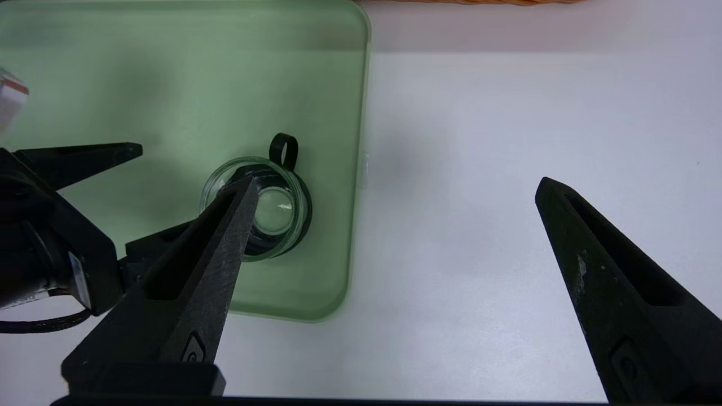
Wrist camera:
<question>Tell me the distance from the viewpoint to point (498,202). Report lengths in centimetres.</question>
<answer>Point (498,202) sits about 28.9 centimetres away.</answer>
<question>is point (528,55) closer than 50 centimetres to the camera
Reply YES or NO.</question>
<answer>YES</answer>
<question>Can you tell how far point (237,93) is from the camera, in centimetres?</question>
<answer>Around 32.5 centimetres.</answer>
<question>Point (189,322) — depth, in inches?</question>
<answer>2.9 inches.</answer>
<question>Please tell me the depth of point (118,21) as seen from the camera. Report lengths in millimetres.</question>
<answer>Point (118,21) sits about 347 millimetres away.</answer>
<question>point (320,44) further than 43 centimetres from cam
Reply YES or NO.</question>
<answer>NO</answer>
